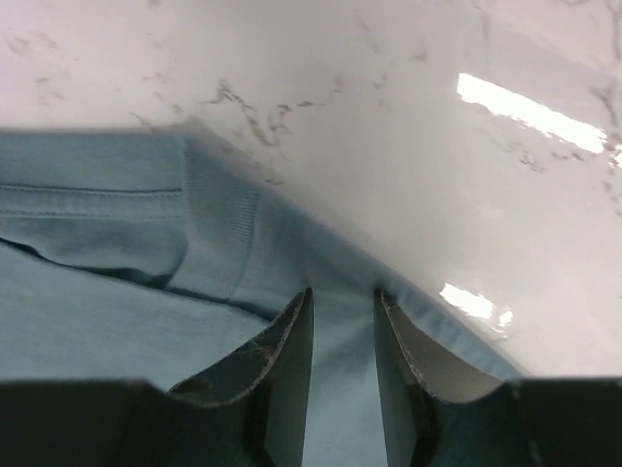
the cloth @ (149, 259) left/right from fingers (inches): left 2.8
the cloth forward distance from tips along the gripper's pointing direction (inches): 0.6
